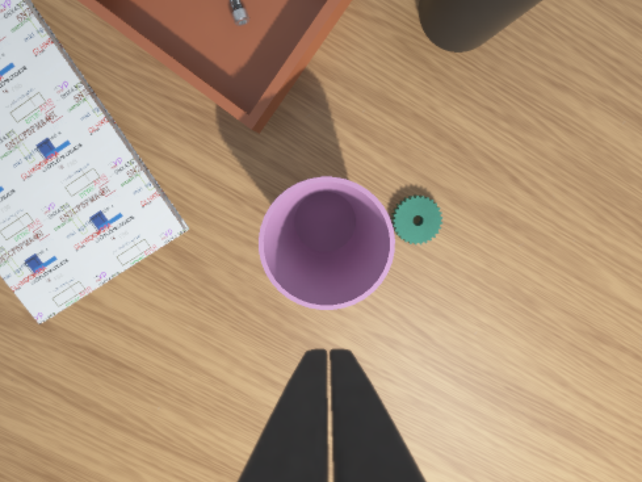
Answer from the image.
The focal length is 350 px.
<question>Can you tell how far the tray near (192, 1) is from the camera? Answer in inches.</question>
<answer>10.1 inches.</answer>
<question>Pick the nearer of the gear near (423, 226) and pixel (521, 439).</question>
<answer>The gear near (423, 226).</answer>
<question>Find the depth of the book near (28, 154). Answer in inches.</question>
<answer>10.9 inches.</answer>
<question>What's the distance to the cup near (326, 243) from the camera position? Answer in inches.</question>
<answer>11.8 inches.</answer>
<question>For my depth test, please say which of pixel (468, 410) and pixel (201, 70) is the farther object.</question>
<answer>Pixel (468, 410).</answer>
